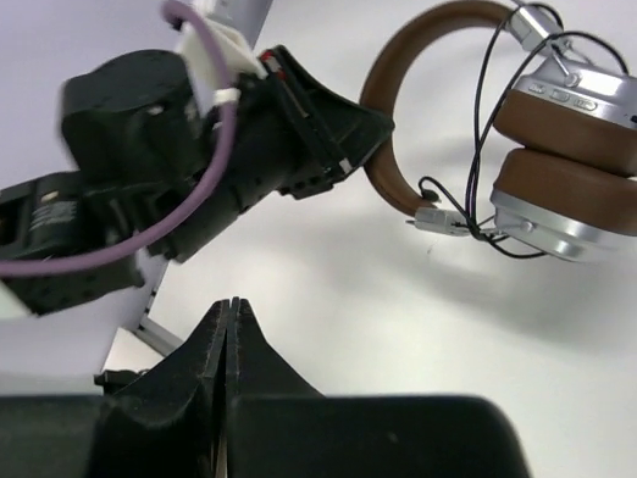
Q1. Sideways, where's the brown headband compared to the fingertips?
(A) left 14 cm
(B) right 14 cm
A1. B

Q2. Tell me whether the jaws would still fall short of the brown headband once pushed 40 cm along their axis.
(A) No
(B) Yes
A2. A

Q3. How far forward along the tool axis does the headphones sit relative to the gripper's fingertips?
(A) 18 cm
(B) 6 cm
(C) 12 cm
(D) 8 cm
A3. D

Q4. Where is the headphones left-right relative to the gripper fingers, and how far?
(A) right 16 cm
(B) left 16 cm
A4. A

